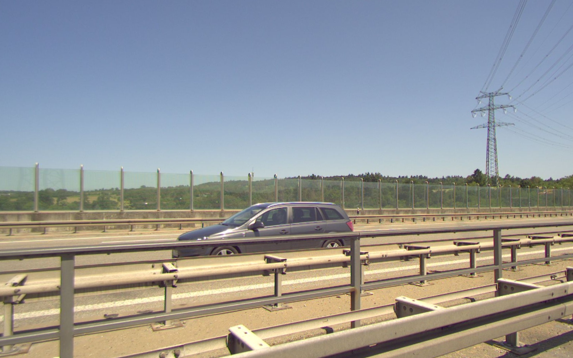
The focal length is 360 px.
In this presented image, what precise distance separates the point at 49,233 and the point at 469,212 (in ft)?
112

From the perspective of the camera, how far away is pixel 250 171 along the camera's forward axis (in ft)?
82.2

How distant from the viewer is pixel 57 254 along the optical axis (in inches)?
430

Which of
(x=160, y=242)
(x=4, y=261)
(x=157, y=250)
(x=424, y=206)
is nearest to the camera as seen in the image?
(x=4, y=261)

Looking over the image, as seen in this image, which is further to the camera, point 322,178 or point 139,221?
point 322,178

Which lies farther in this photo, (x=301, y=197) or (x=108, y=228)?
(x=301, y=197)

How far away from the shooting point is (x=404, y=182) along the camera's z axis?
32.4 meters

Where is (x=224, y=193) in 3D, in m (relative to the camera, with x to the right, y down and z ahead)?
(-4.13, 0.93, 24.18)

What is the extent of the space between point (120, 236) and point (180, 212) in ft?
19.2

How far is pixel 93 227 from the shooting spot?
67.4 feet

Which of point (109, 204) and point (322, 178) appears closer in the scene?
point (109, 204)

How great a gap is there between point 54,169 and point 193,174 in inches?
289

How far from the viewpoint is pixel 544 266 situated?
6.93m

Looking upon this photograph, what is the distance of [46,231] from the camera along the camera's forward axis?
18.7 metres

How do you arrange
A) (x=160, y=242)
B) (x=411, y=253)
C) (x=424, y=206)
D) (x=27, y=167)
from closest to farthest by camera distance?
(x=411, y=253), (x=160, y=242), (x=27, y=167), (x=424, y=206)

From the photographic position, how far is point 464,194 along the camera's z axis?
119ft

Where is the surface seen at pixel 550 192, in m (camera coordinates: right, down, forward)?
(34.46, 1.65, 44.68)

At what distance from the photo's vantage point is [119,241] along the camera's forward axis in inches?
561

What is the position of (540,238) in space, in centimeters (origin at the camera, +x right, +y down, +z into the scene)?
(562, 127, 754)

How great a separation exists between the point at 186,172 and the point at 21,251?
12120 millimetres

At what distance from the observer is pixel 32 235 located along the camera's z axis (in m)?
17.7

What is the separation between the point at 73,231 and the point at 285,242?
14600mm

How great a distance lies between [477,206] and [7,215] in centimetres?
3905
